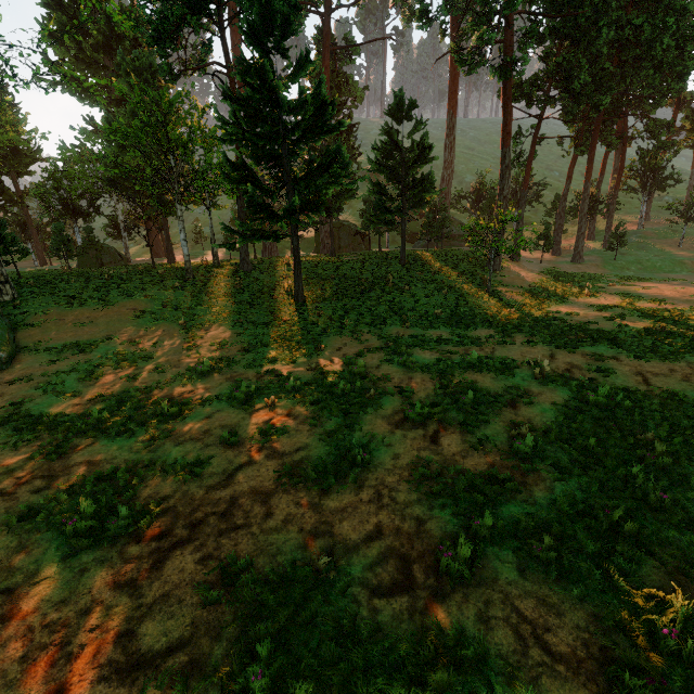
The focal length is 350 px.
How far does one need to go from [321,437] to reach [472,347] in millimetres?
8730

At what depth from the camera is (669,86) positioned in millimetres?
31875

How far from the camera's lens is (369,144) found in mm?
78000

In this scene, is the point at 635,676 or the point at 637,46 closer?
the point at 635,676

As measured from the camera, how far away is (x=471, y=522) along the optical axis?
586 centimetres

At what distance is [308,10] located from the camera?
117 ft

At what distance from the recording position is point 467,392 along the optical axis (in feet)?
34.6

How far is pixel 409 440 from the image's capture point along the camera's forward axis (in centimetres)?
840

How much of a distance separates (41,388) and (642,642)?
16.2m

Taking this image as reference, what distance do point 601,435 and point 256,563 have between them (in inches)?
322

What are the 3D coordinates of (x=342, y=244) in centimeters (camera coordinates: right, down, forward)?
(-59, -1230, 4166)

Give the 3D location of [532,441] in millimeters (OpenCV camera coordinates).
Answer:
(4107, 2096, 7664)

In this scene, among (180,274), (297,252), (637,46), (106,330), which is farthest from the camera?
(637,46)

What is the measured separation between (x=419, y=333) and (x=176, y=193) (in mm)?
15170

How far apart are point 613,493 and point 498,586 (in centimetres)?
333

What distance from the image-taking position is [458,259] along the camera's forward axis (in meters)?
30.2

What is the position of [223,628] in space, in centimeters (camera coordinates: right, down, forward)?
(-162, 370, 456)

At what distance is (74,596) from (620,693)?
706cm

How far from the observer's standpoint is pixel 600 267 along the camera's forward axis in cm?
3362

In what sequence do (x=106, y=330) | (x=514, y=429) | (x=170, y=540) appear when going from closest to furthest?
(x=170, y=540) < (x=514, y=429) < (x=106, y=330)

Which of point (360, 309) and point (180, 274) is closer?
point (360, 309)

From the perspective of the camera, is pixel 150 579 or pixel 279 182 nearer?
pixel 150 579

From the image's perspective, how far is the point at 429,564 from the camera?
5.36 m
